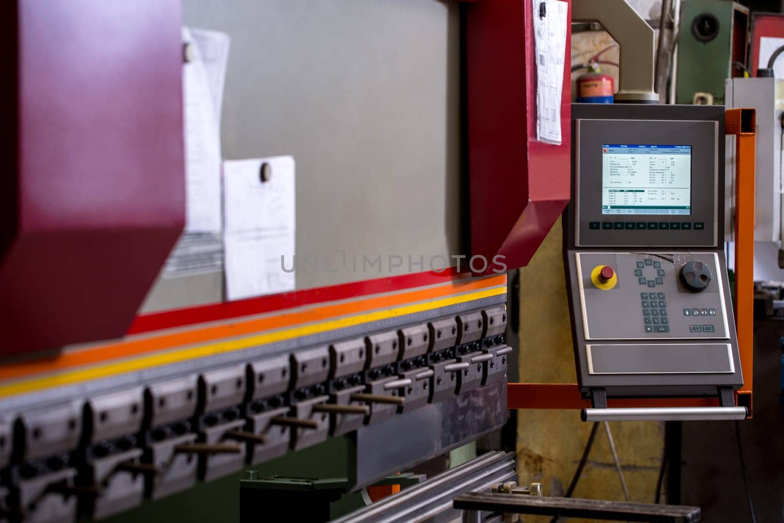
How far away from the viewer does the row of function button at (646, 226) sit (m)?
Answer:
2.80
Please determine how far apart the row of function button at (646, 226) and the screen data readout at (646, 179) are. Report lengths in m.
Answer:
0.10
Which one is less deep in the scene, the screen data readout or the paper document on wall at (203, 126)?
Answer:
paper document on wall
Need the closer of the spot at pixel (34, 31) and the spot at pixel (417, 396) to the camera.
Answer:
spot at pixel (34, 31)
